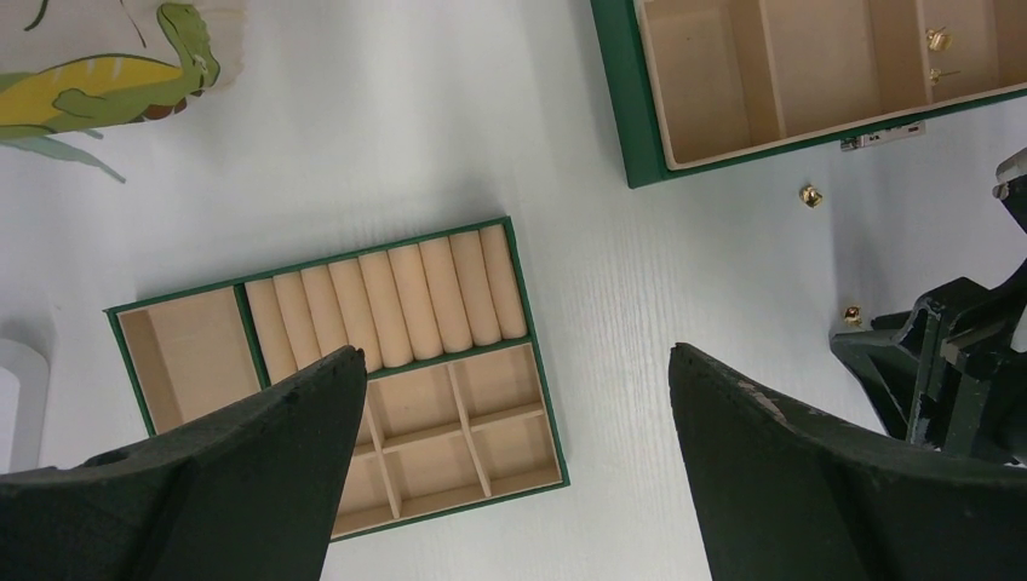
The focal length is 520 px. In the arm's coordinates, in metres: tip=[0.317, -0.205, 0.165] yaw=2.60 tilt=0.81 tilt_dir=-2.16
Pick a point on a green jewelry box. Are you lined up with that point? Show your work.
Green jewelry box: at (418, 299)
Where the gripper would land if it went straight down: (503, 307)
Gap right in the picture ≈ -0.046 m
Gap up in the picture ≈ 0.005 m
Picture right, in the arm's axes = (cos(yaw), sin(yaw)) = (cos(2.60), sin(2.60)) = (-0.857, 0.516)
Picture up, in the arm's axes = (-sin(yaw), cos(yaw)) = (-0.516, -0.857)
Move = gap right × picture right + gap up × picture up = -0.046 × (-0.857, 0.516) + 0.005 × (-0.516, -0.857) = (0.037, -0.028) m
Target = tip + move = (0.317, -0.205) + (0.037, -0.028) = (0.354, -0.233) m
Length of the move = √(0.037² + (-0.028)²) = 0.046 m
Lined up (within 0.02 m)? 0.046 ≥ 0.02, so no
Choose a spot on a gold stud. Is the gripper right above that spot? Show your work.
Gold stud: at (939, 36)
Where the gripper would land if it went straight down: (503, 307)
Gap right in the picture ≈ 0.247 m
Gap up in the picture ≈ 0.151 m
Picture right, in the arm's axes = (cos(yaw), sin(yaw)) = (cos(2.60), sin(2.60)) = (-0.857, 0.516)
Picture up, in the arm's axes = (-sin(yaw), cos(yaw)) = (-0.516, -0.857)
Move = gap right × picture right + gap up × picture up = 0.247 × (-0.857, 0.516) + 0.151 × (-0.516, -0.857) = (-0.290, -0.002) m
Target = tip + move = (0.317, -0.205) + (-0.290, -0.002) = (0.027, -0.207) m
Length of the move = √((-0.290)² + (-0.002)²) = 0.290 m
Lined up (within 0.02 m)? 0.290 ≥ 0.02, so no
